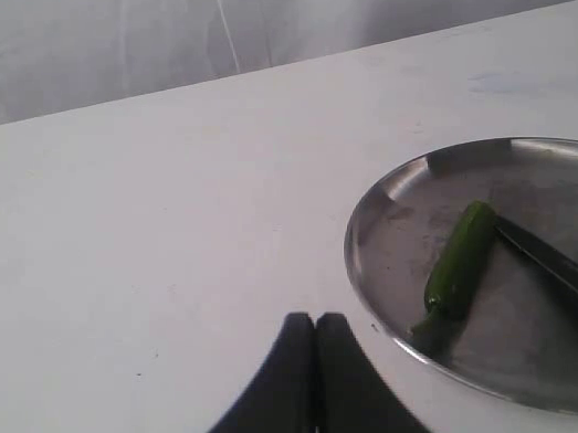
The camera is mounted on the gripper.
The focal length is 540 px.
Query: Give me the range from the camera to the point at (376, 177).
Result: approximately 44.2 centimetres
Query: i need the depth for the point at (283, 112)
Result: approximately 57.4 centimetres
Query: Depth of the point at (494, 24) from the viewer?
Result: approximately 67.8 centimetres
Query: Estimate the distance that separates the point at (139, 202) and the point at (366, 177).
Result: approximately 19.2 centimetres
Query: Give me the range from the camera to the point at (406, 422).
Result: approximately 7.6 centimetres
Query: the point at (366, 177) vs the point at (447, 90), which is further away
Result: the point at (447, 90)
